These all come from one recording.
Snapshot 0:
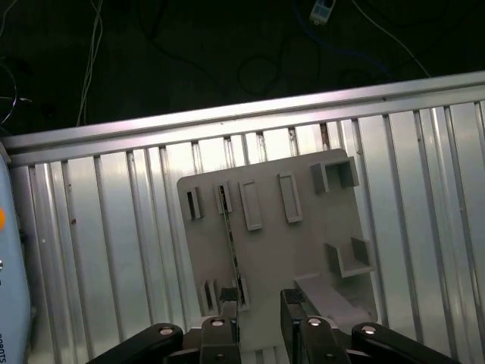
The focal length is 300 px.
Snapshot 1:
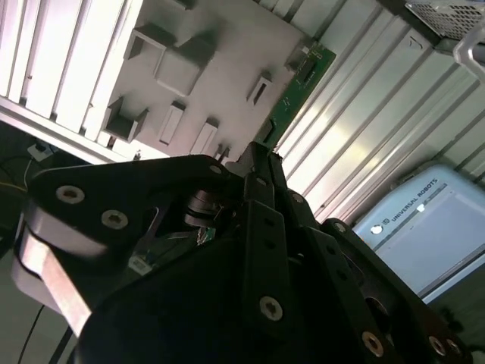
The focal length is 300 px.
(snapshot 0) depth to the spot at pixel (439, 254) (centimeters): 37
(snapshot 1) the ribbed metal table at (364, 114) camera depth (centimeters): 39
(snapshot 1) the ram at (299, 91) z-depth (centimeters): 17
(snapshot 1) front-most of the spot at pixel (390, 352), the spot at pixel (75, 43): spot at pixel (390, 352)
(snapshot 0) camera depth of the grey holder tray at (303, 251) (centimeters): 36
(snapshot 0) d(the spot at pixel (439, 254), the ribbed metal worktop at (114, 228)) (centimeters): 40
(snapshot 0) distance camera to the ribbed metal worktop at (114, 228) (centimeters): 36
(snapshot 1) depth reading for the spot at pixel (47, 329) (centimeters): 141
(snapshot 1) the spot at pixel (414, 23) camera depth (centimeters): 33
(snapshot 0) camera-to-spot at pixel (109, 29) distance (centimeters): 119
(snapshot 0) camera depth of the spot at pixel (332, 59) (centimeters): 120
